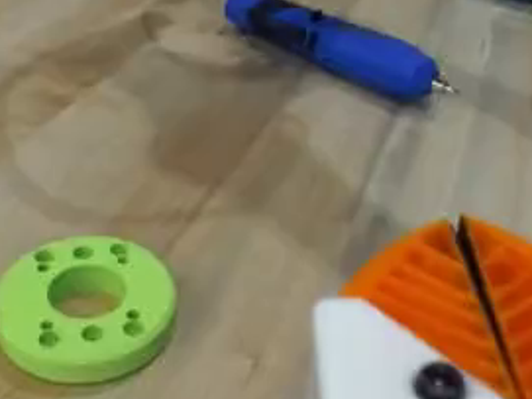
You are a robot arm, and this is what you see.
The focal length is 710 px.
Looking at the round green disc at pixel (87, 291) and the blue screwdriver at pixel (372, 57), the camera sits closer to the round green disc.
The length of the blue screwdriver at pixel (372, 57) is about 21.7 centimetres.
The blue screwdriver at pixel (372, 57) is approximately 4.2 centimetres in width.
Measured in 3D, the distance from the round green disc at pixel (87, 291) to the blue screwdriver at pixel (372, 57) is 31.7 centimetres.
